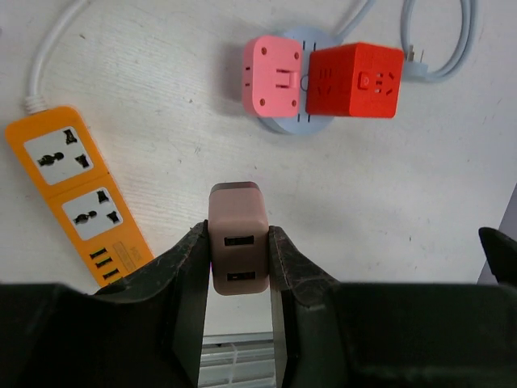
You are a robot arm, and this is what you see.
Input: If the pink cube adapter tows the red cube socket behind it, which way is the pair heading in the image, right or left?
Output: left
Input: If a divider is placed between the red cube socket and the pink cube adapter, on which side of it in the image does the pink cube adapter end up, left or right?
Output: left
